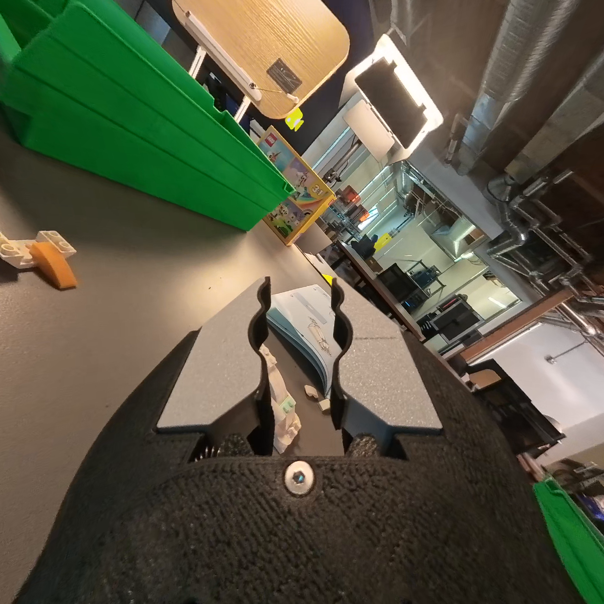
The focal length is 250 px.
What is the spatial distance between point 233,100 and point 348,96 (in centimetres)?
120.5

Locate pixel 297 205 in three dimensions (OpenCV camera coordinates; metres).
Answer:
(-0.010, -0.197, 0.520)

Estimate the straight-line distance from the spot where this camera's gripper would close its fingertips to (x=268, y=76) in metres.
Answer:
0.59

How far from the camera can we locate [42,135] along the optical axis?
0.18m

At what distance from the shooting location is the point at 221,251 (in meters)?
0.30

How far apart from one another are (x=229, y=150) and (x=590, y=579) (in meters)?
0.51

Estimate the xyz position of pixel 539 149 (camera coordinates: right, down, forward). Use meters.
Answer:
(2.570, -1.647, 2.744)

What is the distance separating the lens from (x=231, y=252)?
0.32 m

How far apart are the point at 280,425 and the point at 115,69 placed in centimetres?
26.1

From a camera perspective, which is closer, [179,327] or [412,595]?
[412,595]

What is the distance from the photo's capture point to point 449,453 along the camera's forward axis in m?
0.06

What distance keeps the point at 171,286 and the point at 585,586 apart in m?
0.43

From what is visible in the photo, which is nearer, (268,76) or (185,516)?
(185,516)

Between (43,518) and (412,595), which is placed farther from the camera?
(43,518)

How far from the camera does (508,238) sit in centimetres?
442.1

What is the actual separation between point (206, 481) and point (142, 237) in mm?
217

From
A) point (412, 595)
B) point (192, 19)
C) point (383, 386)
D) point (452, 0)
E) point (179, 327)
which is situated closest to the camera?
point (412, 595)

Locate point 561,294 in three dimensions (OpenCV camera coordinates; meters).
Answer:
(4.086, -0.117, 3.997)

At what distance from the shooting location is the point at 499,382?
1693 millimetres

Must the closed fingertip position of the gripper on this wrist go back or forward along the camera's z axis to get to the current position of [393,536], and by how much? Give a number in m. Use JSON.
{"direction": "back", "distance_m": 0.111}

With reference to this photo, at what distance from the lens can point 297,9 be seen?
1.698ft

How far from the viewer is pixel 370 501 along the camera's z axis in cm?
4.7

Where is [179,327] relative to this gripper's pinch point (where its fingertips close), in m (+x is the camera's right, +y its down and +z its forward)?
(-0.085, 0.031, 0.023)

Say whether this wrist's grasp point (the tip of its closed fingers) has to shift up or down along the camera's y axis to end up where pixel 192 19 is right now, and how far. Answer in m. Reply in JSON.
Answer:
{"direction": "up", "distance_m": 0.545}

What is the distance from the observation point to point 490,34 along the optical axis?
2.55 metres

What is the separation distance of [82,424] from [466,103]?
5022mm

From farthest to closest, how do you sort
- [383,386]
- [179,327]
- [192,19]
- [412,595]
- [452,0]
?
1. [452,0]
2. [192,19]
3. [179,327]
4. [383,386]
5. [412,595]
